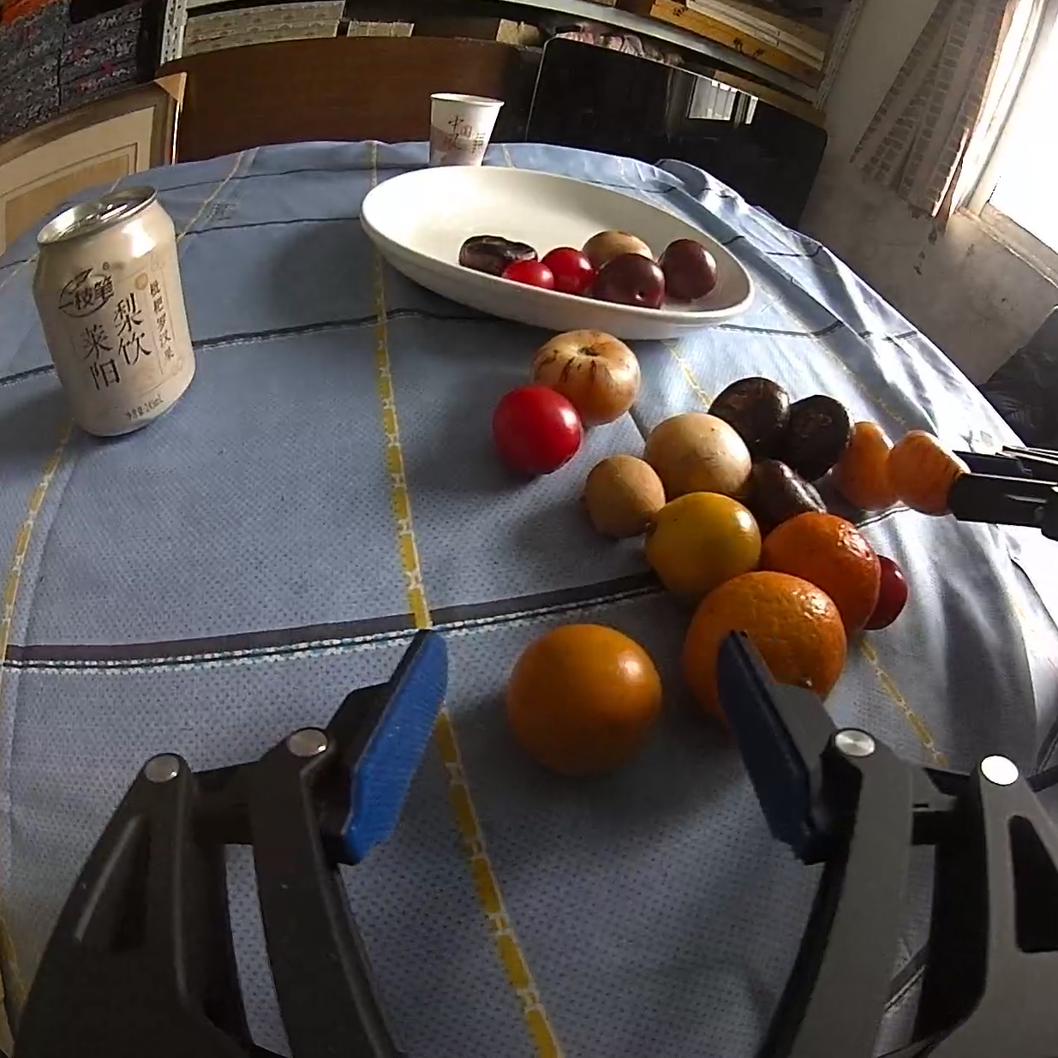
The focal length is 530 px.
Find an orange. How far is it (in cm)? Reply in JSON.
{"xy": [581, 696], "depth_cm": 11.3}
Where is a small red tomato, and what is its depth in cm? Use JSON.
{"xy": [538, 433], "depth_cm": 17.9}
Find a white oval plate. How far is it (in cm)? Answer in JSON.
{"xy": [419, 217], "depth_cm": 30.4}
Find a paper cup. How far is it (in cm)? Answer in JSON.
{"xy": [462, 120], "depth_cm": 39.0}
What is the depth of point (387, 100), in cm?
89.4
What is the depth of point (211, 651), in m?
0.119
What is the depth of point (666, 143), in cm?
115.4
